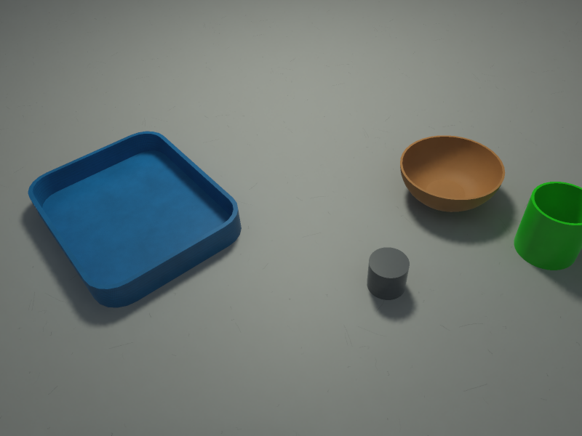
<question>What's the difference between how far the spot at <534, 33> is and how far the bowl near <451, 172> is from the camera? Answer in a sentence.</question>
<answer>The camera's distance to the spot at <534, 33> is greater than its distance to the bowl near <451, 172> by 303mm.</answer>
<question>How far away does the cylinder near <387, 273> sit from the point where this was shot? Answer in a sentence.</question>
<answer>The cylinder near <387, 273> appears at a camera distance of 559mm.</answer>
<question>At what distance from the camera does the tray near <134, 216> appear? Answer in a sentence.</question>
<answer>The camera sees the tray near <134, 216> at a depth of 699mm.</answer>
<question>Camera distance of the spot at <101, 175>? Answer in a sentence.</question>
<answer>The distance between the camera and the spot at <101, 175> comes out to 766mm.</answer>
<question>How far into the scene is the spot at <241, 297>, counting from the camera? Answer in a sentence.</question>
<answer>The distance between the camera and the spot at <241, 297> comes out to 596mm.</answer>
<question>depth of the spot at <90, 313>
Answer in a sentence.</question>
<answer>The depth of the spot at <90, 313> is 591mm.</answer>
